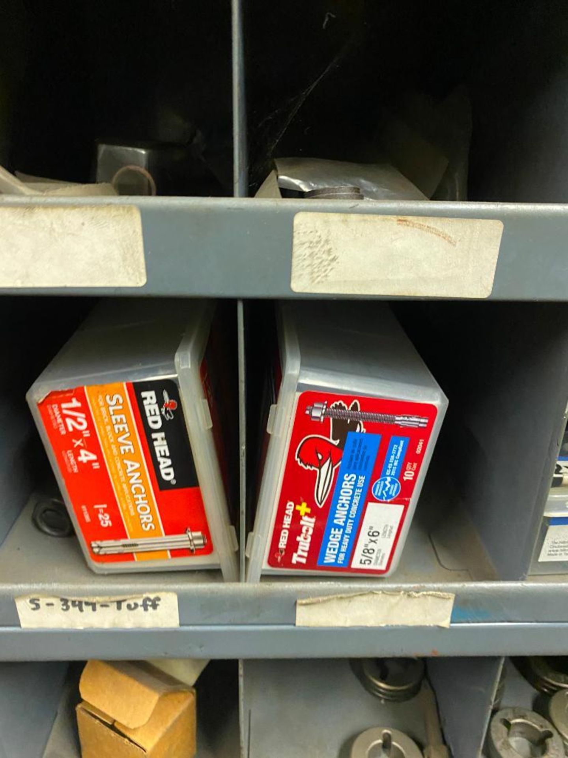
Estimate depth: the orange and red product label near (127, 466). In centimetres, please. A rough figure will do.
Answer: The orange and red product label near (127, 466) sits about 42 cm away.
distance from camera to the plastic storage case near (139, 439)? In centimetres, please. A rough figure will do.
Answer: Approximately 41 cm.
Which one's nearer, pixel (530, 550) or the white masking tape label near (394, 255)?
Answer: I'd say the white masking tape label near (394, 255).
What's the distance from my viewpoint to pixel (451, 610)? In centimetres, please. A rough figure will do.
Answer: Approximately 44 cm.
